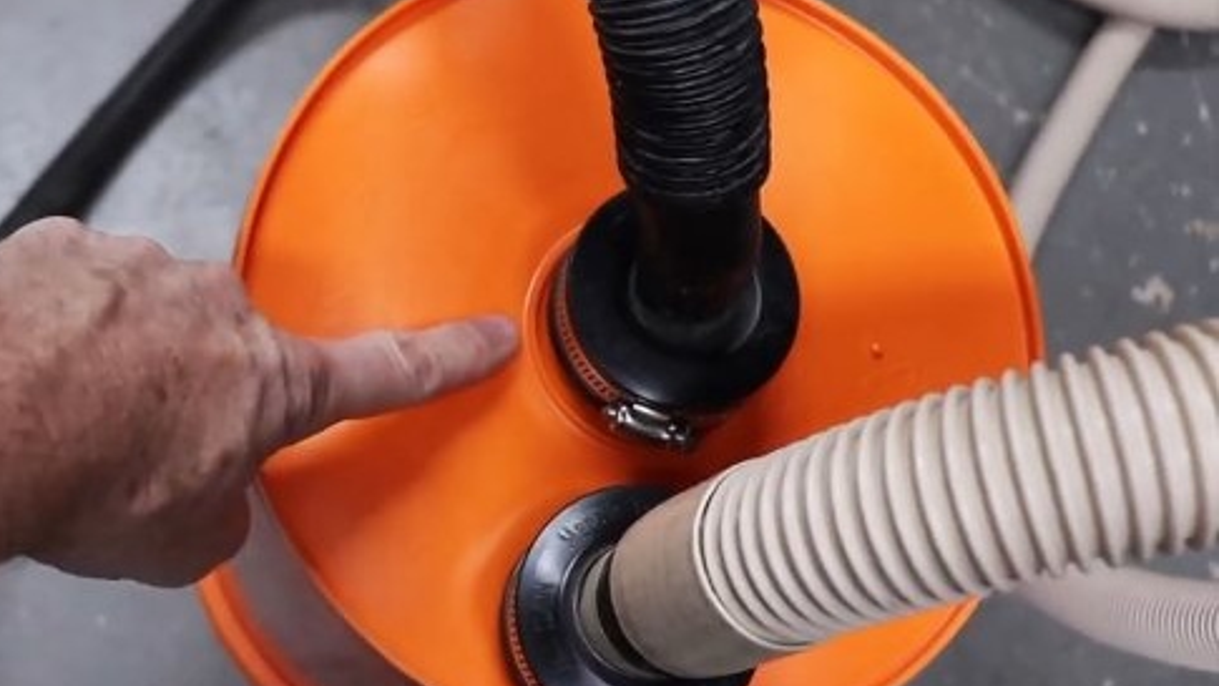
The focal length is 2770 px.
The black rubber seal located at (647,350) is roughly 85 mm across.
